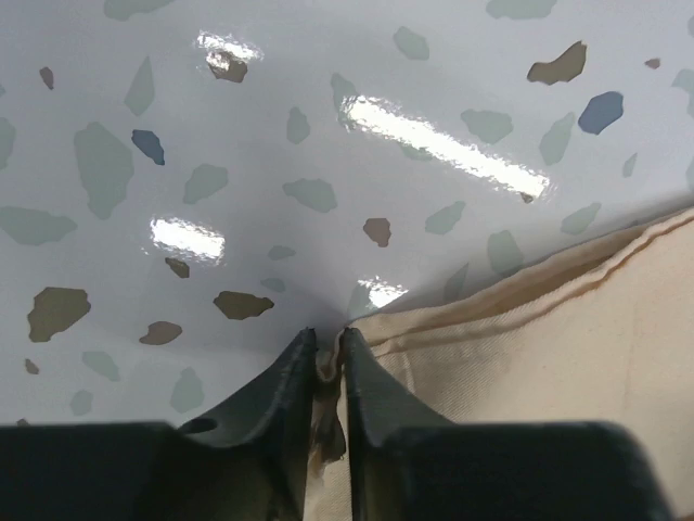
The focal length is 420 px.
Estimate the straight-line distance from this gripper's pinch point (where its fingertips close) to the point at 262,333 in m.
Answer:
0.024

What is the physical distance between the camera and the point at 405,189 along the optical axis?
135mm

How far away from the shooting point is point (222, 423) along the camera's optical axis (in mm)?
72

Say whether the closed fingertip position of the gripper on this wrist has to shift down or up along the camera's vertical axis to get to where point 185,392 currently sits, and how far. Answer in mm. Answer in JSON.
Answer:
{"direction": "down", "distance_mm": 22}

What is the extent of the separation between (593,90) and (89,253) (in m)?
0.165

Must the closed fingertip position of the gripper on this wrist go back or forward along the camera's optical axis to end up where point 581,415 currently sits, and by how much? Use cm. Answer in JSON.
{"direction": "forward", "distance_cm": 3.1}

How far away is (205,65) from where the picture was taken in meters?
0.114

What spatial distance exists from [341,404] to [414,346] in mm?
35

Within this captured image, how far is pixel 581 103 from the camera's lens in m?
0.133

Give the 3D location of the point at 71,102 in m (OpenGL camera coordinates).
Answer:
(-0.076, 0.043, -0.113)

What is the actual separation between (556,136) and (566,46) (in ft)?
0.086

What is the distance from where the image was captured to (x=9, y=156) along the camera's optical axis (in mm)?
115

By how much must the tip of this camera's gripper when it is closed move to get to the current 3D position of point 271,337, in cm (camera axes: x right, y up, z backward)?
(-2.1, -0.1, 0.0)

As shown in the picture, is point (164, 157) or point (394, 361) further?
point (394, 361)

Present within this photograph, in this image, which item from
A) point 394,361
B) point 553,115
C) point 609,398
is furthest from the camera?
point 609,398

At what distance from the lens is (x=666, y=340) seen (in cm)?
16.9

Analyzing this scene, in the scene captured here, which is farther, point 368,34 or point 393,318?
point 393,318

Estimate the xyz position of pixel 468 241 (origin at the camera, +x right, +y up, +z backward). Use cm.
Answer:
(4.0, 0.8, -14.6)

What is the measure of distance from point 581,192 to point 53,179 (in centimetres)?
16.6

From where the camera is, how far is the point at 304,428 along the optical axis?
102mm

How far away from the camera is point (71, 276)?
130 millimetres

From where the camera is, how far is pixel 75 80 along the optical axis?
0.111 meters

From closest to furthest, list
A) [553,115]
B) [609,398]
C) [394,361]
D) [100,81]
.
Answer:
[100,81]
[553,115]
[394,361]
[609,398]

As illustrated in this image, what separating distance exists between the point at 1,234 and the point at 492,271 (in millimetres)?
156

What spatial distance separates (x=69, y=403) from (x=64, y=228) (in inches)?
2.55

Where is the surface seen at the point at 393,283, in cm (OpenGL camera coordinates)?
(1.4, -0.7, -14.7)

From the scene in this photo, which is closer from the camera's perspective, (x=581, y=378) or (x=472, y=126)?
(x=472, y=126)
